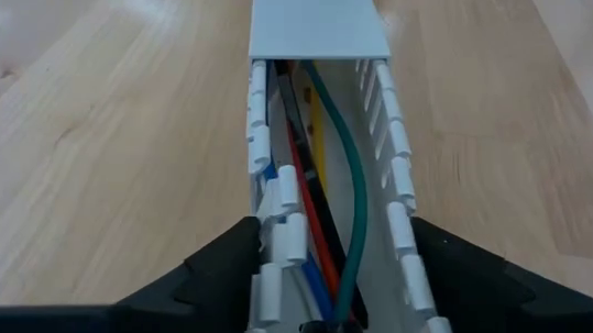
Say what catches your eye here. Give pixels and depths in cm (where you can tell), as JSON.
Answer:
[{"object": "cables", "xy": [320, 244]}, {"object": "white slotted strip", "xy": [402, 231], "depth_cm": 9.0}]

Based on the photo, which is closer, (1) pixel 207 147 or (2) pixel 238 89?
(1) pixel 207 147

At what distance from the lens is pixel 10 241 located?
12.8 centimetres

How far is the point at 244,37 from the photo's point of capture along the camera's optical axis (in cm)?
21.3

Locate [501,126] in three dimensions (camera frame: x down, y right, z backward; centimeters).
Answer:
(-1.9, 10.0, -17.2)

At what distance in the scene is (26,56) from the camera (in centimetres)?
19.6

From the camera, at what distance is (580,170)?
0.15 metres

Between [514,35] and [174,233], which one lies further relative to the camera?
[514,35]

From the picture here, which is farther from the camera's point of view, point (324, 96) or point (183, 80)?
point (183, 80)

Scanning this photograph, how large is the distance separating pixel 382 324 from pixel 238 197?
7.0 centimetres

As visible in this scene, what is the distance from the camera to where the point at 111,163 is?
0.15m

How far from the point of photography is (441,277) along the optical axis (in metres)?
0.08

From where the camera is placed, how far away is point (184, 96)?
0.590ft

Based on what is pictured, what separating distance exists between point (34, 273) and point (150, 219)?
0.131 ft

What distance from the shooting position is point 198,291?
0.204 ft

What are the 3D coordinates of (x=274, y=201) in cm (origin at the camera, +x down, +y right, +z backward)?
(0.9, -0.6, -9.2)

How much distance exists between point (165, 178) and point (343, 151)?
0.07 m

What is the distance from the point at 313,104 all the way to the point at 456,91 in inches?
3.16
